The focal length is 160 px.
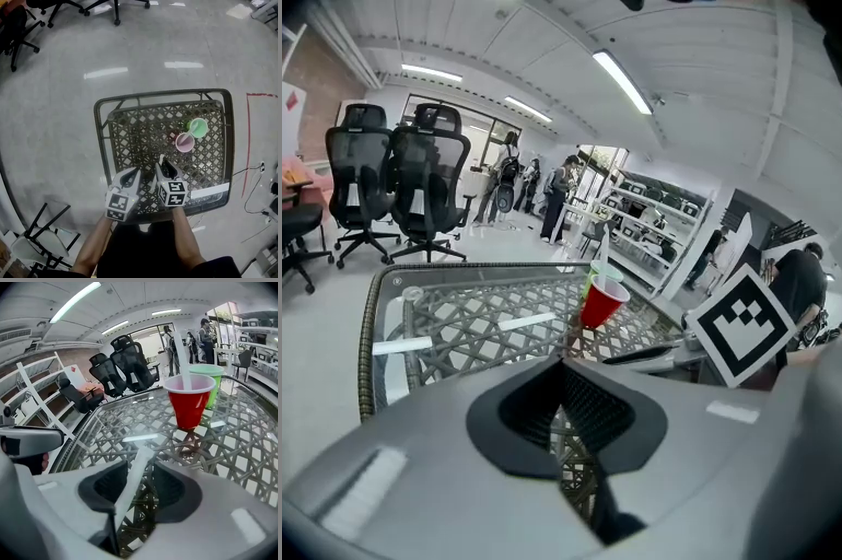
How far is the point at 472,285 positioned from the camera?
27.2 centimetres

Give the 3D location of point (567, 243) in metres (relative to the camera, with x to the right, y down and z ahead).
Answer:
(0.101, -0.746, 3.305)

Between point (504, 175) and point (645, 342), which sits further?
point (504, 175)

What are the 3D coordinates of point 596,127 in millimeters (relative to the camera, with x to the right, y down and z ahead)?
(880, -3763, 3158)

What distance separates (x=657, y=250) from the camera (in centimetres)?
266.4

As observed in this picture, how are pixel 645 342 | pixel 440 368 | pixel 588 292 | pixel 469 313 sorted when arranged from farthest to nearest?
pixel 645 342 > pixel 588 292 > pixel 469 313 > pixel 440 368

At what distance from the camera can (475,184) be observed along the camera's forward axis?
7.541 ft

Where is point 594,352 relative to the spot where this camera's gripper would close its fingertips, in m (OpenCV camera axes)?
(0.049, 0.069, 0.148)

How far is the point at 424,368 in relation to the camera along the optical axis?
134 millimetres

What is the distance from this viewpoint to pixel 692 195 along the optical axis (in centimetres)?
217.7

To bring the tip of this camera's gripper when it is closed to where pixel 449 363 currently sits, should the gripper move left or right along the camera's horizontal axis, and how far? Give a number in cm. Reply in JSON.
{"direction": "left", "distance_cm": 13.0}

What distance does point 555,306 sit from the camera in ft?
1.065

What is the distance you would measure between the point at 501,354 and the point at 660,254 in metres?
3.143

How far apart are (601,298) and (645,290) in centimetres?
284.5

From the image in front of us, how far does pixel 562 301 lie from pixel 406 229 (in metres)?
1.209

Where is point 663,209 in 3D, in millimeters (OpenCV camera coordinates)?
(1865, -1286, 2638)

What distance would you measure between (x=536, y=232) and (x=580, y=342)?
3195 mm

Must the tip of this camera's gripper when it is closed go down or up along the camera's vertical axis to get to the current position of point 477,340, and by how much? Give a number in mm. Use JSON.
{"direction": "down", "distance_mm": 29}

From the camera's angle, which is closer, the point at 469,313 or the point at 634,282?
the point at 469,313

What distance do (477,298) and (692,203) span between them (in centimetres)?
324.4

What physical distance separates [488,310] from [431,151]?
107.0 cm

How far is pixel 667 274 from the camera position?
2.508m

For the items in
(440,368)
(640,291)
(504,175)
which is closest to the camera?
(440,368)

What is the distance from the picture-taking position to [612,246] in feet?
12.309

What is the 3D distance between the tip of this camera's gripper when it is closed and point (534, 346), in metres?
0.130

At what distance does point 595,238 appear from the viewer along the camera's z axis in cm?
266.4

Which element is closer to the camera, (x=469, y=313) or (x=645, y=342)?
(x=469, y=313)
